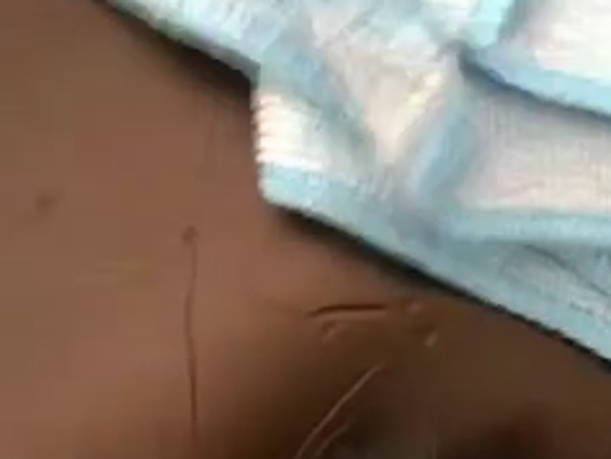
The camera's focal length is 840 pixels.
Q: What is the distance between the camera and the spot at column 344, row 83? Answer in a sentence.
A: It's roughly 4.6 in from the lens.
Q: I'd like to know the distance between the spot at column 604, row 290 and the spot at column 344, row 83. Answer in a sentence.
A: The distance is about 1.9 in.
Q: the spot at column 485, row 86 further than 10 in from cam
Yes or no?
A: No.
